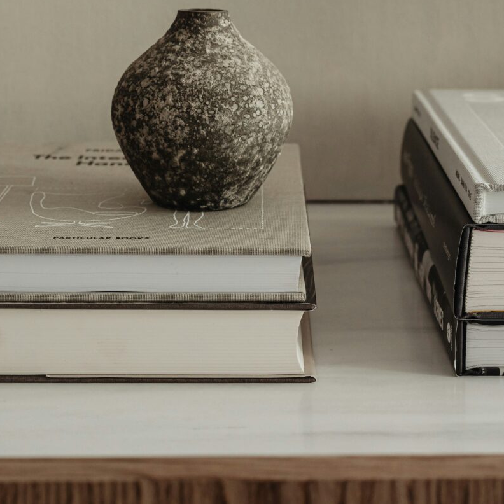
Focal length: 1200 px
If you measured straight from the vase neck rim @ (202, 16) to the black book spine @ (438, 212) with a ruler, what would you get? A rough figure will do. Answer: roughly 16 centimeters
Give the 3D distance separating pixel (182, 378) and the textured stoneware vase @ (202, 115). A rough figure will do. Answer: roughly 13 centimeters
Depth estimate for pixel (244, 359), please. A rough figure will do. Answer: roughly 59 centimeters
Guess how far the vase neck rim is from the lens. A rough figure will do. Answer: roughly 62 centimeters
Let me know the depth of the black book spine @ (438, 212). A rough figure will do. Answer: roughly 65 centimeters
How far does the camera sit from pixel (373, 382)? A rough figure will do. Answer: roughly 60 centimeters
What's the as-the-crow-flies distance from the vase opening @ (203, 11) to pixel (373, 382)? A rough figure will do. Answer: roughly 21 centimeters
